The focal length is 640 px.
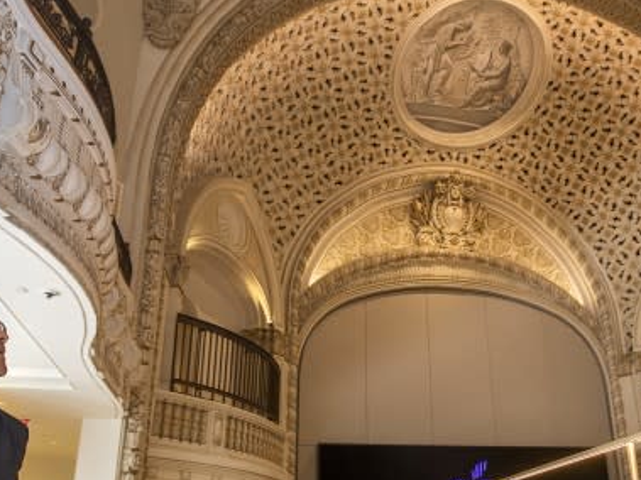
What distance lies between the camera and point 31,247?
3105 mm

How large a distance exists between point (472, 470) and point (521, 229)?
477cm

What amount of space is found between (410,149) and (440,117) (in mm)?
760

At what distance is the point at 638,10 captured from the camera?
9.73 metres

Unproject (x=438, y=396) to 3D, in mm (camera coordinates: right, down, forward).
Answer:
(2239, 2949, 11494)

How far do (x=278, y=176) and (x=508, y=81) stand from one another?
4.25 m

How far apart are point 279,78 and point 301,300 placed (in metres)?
3.62

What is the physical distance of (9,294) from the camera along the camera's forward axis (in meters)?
3.61

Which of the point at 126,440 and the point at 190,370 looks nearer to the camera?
the point at 126,440

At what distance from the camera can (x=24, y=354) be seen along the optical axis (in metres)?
4.54

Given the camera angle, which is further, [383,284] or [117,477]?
[383,284]

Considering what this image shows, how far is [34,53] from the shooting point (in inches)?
137

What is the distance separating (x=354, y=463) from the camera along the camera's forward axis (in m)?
10.2

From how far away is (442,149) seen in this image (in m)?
11.6

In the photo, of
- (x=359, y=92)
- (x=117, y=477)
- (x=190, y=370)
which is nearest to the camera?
(x=117, y=477)

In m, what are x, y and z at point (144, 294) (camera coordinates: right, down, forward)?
(-1.68, 0.57, 6.39)

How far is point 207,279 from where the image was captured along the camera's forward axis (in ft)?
31.0

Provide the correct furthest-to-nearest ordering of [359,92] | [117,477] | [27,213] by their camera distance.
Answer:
[359,92]
[117,477]
[27,213]

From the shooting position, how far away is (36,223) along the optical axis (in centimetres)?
307

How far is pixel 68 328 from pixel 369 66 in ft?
25.1

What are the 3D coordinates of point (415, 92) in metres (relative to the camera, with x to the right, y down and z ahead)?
(1.65, -2.43, 11.03)

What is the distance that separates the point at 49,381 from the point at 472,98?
8534mm

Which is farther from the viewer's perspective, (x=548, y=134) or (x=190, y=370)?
(x=548, y=134)
